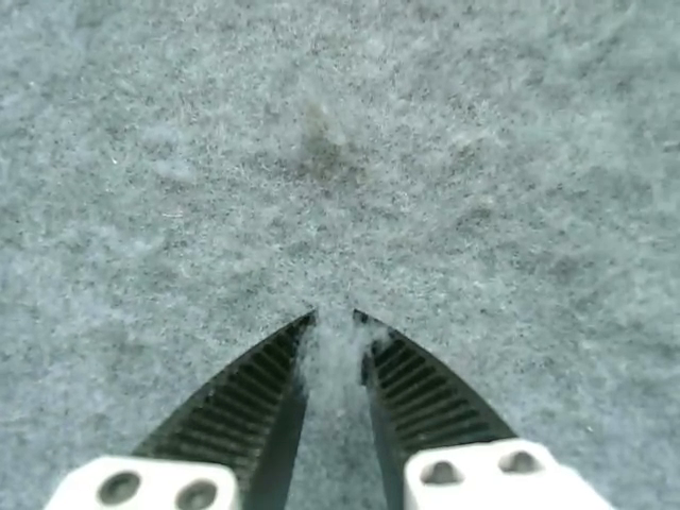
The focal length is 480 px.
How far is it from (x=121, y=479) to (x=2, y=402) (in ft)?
0.32

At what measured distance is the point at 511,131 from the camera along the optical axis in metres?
0.14

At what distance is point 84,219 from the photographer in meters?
0.15

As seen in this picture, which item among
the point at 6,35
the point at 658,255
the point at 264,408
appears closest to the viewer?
the point at 264,408

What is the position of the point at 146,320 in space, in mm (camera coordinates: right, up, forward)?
(-57, -19, 142)

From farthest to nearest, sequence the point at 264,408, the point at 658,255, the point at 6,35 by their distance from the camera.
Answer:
the point at 6,35
the point at 658,255
the point at 264,408

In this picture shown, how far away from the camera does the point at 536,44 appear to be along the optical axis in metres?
0.14

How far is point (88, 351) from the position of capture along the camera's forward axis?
0.14 metres

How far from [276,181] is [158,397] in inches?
2.83

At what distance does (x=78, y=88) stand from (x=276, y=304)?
0.309 ft

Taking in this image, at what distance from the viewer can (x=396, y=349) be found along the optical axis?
0.12 metres

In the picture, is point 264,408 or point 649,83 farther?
point 649,83

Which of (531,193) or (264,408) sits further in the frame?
(531,193)

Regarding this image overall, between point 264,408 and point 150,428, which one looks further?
point 150,428

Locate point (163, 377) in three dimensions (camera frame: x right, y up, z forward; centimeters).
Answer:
(-5.2, -3.6, 14.0)

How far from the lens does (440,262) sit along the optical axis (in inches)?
5.36

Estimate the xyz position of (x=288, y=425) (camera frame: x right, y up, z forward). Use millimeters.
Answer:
(-11, -37, 105)

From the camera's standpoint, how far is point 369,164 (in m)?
0.14

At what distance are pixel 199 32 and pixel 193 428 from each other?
120 mm

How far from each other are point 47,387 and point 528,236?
0.15 m

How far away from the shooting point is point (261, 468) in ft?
0.28

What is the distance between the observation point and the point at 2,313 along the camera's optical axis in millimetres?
147

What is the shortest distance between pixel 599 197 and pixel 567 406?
0.06 meters
